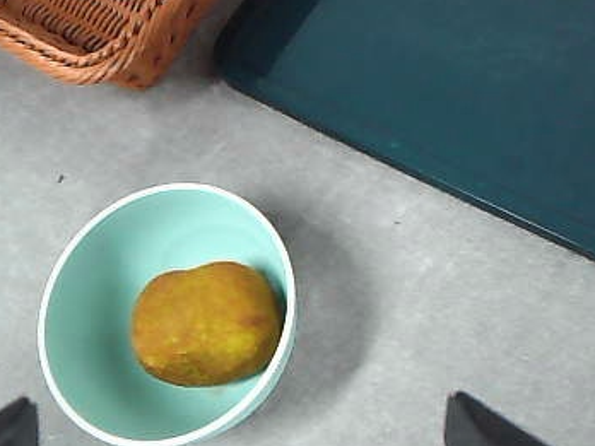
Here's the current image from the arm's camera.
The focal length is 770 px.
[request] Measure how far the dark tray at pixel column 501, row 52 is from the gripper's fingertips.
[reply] 32.2 cm
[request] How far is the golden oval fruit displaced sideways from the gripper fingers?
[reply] left 1.6 cm
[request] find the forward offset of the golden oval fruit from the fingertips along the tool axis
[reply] 19.5 cm
